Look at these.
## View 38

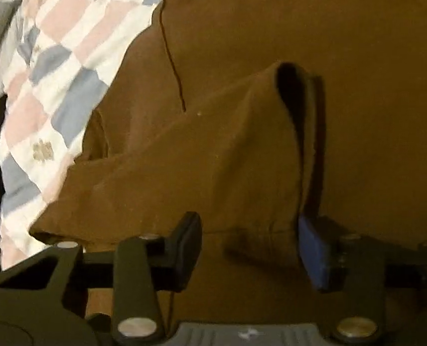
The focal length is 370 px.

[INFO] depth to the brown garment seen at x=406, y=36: 0.132 metres
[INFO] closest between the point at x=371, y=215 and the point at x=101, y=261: the point at x=101, y=261
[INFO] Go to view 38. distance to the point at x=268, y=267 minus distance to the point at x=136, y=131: -0.152 metres
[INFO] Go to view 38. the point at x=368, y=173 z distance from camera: 0.139 metres
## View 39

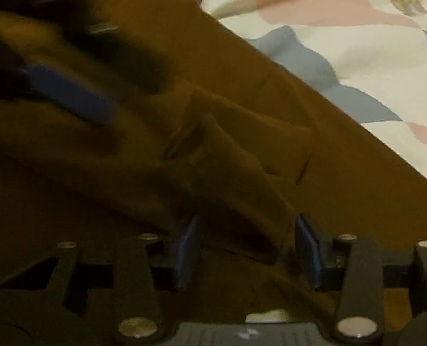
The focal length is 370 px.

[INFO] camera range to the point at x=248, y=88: 0.242 metres
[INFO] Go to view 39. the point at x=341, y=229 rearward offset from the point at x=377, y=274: 0.117 metres
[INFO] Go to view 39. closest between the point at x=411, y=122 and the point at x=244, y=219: the point at x=244, y=219
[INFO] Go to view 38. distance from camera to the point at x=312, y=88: 0.163 metres
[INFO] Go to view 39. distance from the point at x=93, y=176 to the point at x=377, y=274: 0.149 metres
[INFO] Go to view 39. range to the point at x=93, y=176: 0.186 metres
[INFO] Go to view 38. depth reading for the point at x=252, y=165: 0.170 metres
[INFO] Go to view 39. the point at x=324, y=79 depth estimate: 0.270 metres
